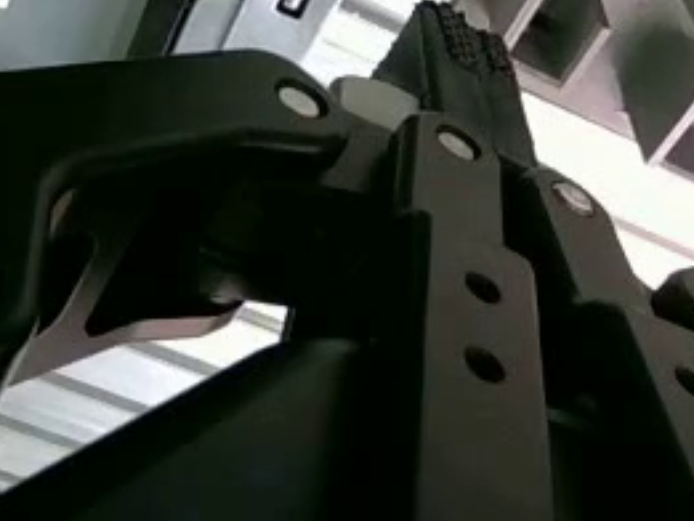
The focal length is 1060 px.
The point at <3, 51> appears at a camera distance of 22.6cm.
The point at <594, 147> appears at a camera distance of 41.9cm.
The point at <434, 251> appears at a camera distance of 9.8cm.
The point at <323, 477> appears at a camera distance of 7.8cm.
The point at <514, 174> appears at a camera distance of 13.0cm.
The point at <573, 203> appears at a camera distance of 12.6cm.
